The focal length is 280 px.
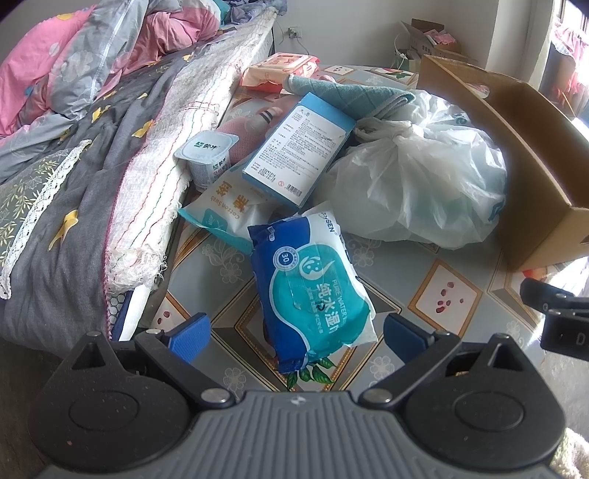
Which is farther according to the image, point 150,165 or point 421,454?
point 150,165

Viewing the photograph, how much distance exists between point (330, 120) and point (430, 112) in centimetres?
12.0

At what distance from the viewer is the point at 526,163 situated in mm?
207

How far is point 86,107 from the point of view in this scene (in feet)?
1.844

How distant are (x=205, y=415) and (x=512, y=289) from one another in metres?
0.335

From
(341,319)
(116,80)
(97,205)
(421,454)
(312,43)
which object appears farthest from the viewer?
(312,43)

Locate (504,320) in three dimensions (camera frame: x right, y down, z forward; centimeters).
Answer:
(22.6, 7.5, 23.0)

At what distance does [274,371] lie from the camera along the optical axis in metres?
0.228

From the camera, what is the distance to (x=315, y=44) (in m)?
1.624

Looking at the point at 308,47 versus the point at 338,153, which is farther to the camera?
the point at 308,47

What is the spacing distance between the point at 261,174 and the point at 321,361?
19.0 centimetres

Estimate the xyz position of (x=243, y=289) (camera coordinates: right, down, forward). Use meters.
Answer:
(-0.054, 0.038, 0.272)

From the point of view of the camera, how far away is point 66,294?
0.201m

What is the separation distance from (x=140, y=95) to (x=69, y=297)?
0.560 meters

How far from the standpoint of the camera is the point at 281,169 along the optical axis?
0.275 m

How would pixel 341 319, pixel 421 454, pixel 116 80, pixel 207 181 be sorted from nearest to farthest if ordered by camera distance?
pixel 421 454 → pixel 341 319 → pixel 207 181 → pixel 116 80

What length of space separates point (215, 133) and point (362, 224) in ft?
0.723

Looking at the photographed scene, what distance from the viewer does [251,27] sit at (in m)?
0.891

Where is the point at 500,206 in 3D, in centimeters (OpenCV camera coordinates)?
(20.4, -4.5, 21.8)

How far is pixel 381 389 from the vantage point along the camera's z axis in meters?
0.062

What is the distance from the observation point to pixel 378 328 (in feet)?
0.787

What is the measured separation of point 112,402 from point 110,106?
0.792 m

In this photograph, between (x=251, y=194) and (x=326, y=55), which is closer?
(x=251, y=194)
